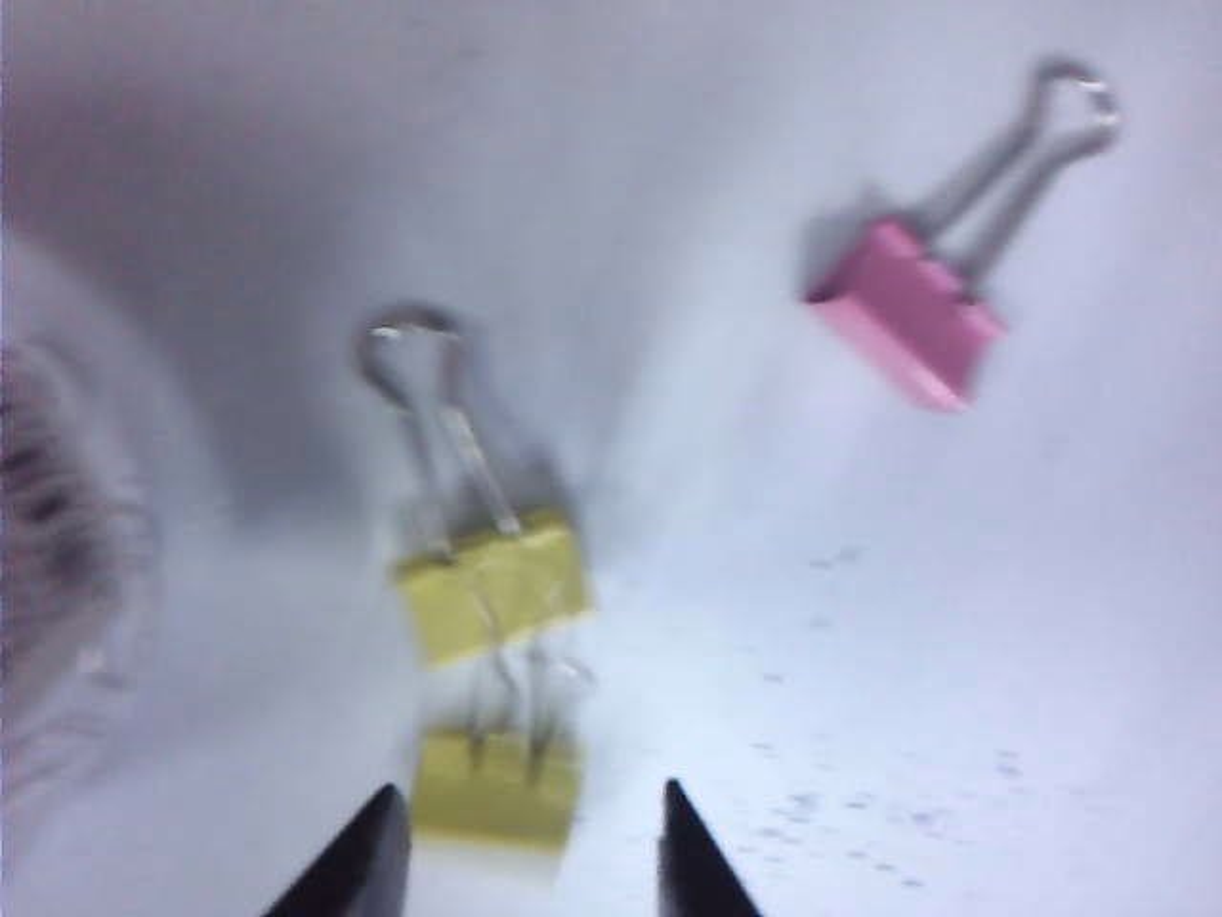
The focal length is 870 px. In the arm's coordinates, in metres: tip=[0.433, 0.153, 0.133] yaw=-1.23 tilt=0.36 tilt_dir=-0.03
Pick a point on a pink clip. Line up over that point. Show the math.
Pink clip: pixel (907, 314)
Going straight down, the gripper lands at: (533, 633)
Error right in the picture ≈ 0.053 m
Error up in the picture ≈ 0.050 m
Picture right, in the arm's axes = (cos(yaw), sin(yaw)) = (cos(-1.23), sin(-1.23)) = (0.334, -0.942)
Picture up, in the arm's axes = (-sin(yaw), cos(yaw)) = (0.942, 0.334)
Move = error right * picture right + error up * picture up = 0.053 * (0.334, -0.942) + 0.050 * (0.942, 0.334) = (0.065, -0.033) m
Goal = tip + move = (0.433, 0.153) + (0.065, -0.033) = (0.498, 0.120) m
Distance to move = sqrt(0.065^2 + (-0.033)^2) = 0.073 m
Lined up before moving (within 0.02 m)? 0.073 >= 0.02, so no
